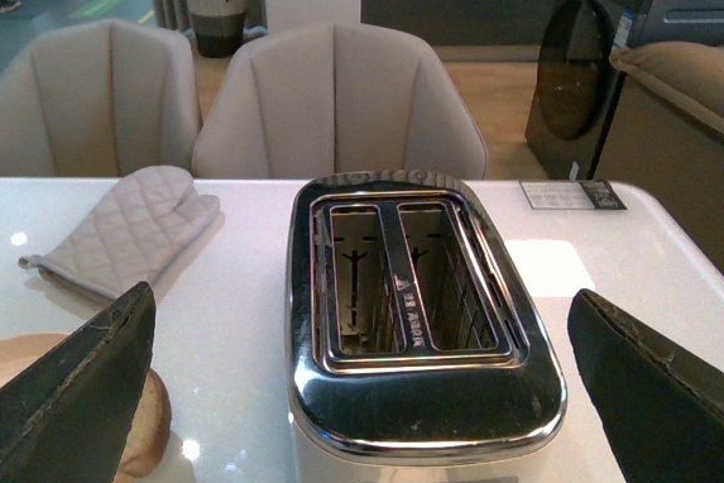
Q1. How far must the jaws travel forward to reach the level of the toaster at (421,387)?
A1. 10.0 cm

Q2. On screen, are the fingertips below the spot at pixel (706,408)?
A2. no

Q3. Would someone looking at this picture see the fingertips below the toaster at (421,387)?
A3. no

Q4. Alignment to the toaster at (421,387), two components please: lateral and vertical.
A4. right by 4.5 cm and down by 15.1 cm

